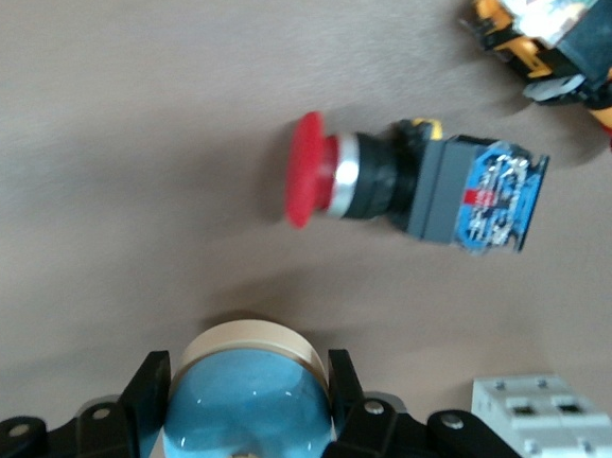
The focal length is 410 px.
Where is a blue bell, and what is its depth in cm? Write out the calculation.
Position in the image: (245, 397)
Opposite edges: (169, 395), (328, 395)
Size in the image = 328 - 169 = 159 px
True size ≈ 5.2 cm
Depth = focal length * true size / size in the image = 410 * 5.2 / 159 = 13.4 cm
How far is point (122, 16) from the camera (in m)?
0.141
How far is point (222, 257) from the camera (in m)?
0.164
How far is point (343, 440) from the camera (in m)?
0.094
